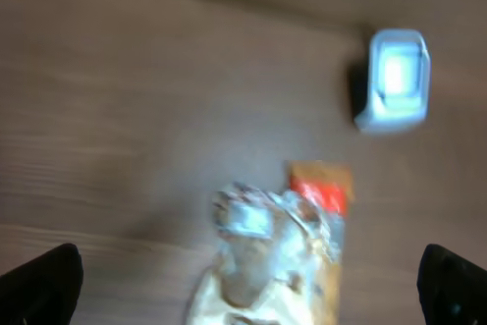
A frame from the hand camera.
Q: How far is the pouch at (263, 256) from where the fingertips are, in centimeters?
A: 36.9 centimeters
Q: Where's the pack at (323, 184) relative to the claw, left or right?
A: Right
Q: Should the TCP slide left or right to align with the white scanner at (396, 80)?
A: Right
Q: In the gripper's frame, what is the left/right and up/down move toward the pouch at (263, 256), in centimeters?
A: Right by 2.6 centimeters, down by 25.8 centimeters
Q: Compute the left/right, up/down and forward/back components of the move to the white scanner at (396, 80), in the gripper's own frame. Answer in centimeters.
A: Right by 21.5 centimeters, down by 3.8 centimeters, forward by 38.0 centimeters
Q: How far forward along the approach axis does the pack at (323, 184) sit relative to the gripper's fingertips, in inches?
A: 12.8 inches
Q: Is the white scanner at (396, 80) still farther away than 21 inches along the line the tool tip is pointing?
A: No
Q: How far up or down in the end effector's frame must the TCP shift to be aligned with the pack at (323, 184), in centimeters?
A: Down by 17.7 centimeters
